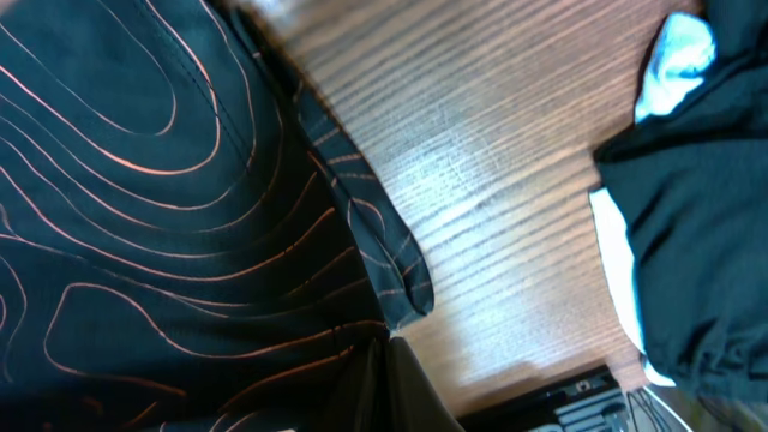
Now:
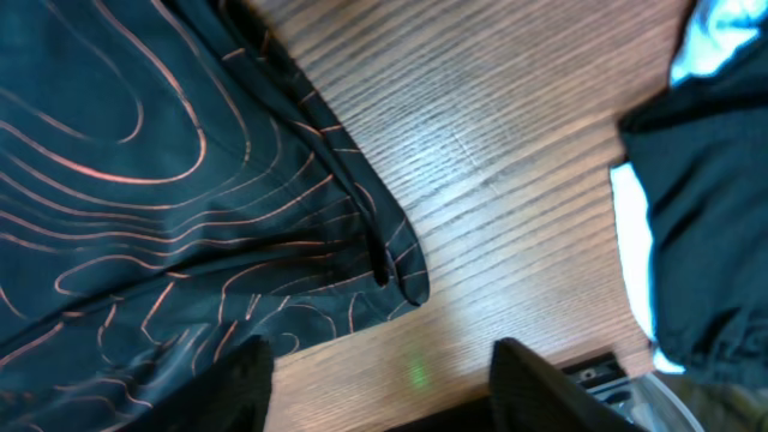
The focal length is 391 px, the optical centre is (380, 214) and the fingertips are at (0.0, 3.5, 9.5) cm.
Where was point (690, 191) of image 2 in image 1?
[660, 213]
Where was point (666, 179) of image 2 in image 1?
[638, 202]
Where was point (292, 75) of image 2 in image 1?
[321, 117]
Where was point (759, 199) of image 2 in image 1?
[720, 220]
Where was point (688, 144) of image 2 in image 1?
[653, 172]
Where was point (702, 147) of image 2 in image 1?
[666, 174]
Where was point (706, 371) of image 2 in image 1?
[692, 381]
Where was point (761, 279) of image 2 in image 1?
[731, 291]
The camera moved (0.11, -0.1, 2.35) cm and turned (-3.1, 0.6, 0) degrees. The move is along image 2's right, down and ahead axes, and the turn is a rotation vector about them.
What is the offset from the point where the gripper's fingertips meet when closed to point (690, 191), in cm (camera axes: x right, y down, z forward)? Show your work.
Match in image 1: (660, 213)
Lens distortion: small
Corrected for the turn = (660, 213) rotated by (3.1, -0.6, 0) degrees = (654, 192)
Shift in x = 654 - 690 = -36 px
Pixels from centre = 654 - 380 = 274 px
Depth = (focal length * move right - pixels from centre * move ahead) / shift = (391 * 0.11 - 274 * 2.35) / (-36) = (43.01 - 643.9) / (-36) = -600.89 / (-36) = 16.7 cm
Right of the camera: about 13.4 cm
Down from the camera: about -1.0 cm
From the fingertips = (right, down, depth) - fingertips = (13.4, -1.0, 16.7) - (0.0, 3.5, 9.5) = (13.4, -4.5, 7.2) cm
Would closing now pinch that exact spot? no
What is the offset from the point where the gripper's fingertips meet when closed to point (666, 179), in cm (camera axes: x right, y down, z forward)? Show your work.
Match in image 1: (638, 202)
Lens distortion: small
Corrected for the turn = (638, 202) rotated by (3.1, -0.6, 0) degrees = (633, 181)
Shift in x = 633 - 666 = -33 px
Pixels from centre = 633 - 380 = 253 px
Depth = (focal length * move right - pixels from centre * move ahead) / shift = (391 * 0.11 - 253 * 2.35) / (-33) = (43.01 - 594.55) / (-33) = -551.54 / (-33) = 16.7 cm
Right of the camera: about 12.4 cm
Down from the camera: about -1.5 cm
From the fingertips = (right, down, depth) - fingertips = (12.4, -1.5, 16.7) - (0.0, 3.5, 9.5) = (12.4, -5.0, 7.2) cm
Would closing now pinch that exact spot? no
